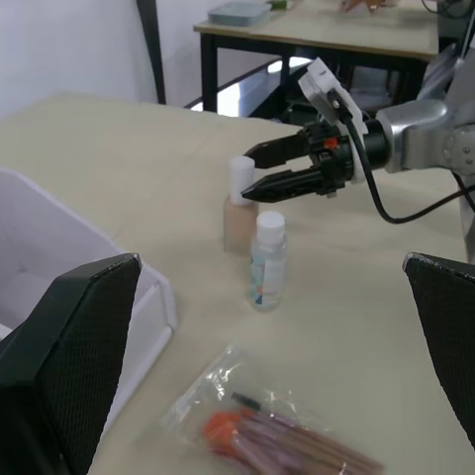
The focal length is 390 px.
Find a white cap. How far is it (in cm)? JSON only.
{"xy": [242, 165], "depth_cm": 38.9}
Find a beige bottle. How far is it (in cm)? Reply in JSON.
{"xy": [240, 210], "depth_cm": 40.8}
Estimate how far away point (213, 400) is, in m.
0.313
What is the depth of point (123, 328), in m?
0.090
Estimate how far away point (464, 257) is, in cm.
43.8
